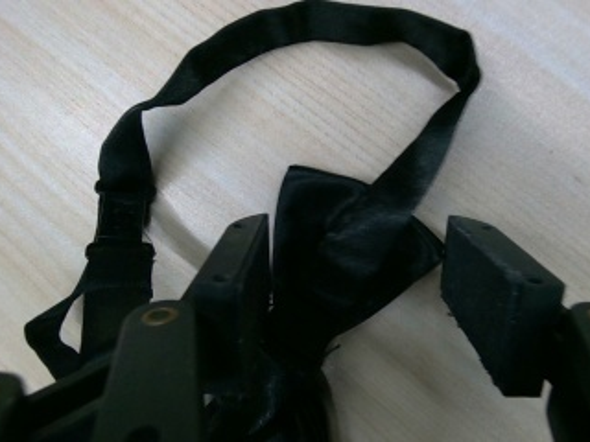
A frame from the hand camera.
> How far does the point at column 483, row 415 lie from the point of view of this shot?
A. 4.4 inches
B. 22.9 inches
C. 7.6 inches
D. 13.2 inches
A. 4.4 inches
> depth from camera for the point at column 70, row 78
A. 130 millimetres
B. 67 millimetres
A. 130 millimetres
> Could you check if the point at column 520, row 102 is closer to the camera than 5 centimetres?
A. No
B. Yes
A. No
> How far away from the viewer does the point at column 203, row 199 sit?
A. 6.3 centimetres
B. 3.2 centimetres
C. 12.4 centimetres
C. 12.4 centimetres
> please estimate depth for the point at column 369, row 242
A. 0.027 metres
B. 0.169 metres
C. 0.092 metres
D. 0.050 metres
C. 0.092 metres
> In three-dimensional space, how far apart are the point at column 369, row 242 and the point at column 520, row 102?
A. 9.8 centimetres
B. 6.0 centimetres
B. 6.0 centimetres
